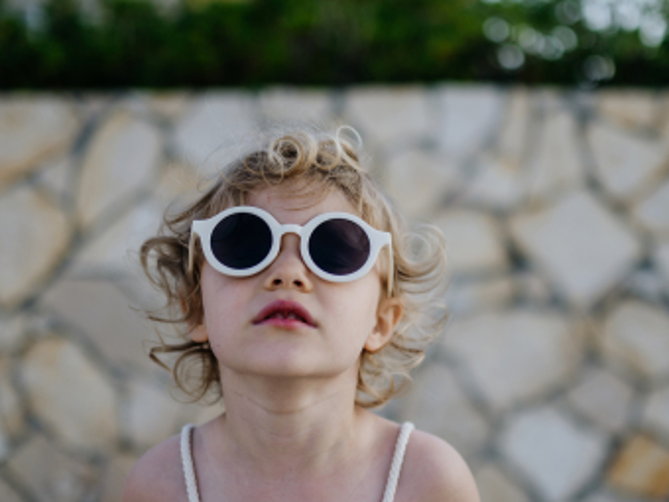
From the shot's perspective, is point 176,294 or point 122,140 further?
point 122,140

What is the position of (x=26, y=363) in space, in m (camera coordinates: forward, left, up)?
(3.26, 1.27, -0.47)

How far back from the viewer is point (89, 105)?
3294 mm

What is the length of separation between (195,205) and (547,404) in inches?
84.7

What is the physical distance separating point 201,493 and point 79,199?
2.20 m

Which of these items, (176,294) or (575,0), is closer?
(176,294)

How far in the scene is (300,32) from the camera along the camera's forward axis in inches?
135

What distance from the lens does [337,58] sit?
342 cm

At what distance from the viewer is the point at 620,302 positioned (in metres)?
3.09

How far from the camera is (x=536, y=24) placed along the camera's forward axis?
3.37 metres

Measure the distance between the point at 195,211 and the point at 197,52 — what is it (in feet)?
6.95

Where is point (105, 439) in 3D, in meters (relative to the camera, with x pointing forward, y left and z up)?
(3.22, 0.94, -0.78)

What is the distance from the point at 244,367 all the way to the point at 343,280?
0.20 metres

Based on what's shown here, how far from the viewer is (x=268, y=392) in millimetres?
1233

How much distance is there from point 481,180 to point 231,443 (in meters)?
2.08

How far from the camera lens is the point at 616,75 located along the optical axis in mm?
3293

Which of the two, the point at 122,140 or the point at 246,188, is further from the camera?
the point at 122,140

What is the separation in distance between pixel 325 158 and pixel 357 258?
0.21 metres

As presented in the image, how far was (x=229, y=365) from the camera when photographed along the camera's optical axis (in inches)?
47.0

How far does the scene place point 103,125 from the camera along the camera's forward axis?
3282 mm

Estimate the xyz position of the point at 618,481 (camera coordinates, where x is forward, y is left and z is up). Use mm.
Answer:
(3042, -1193, -968)
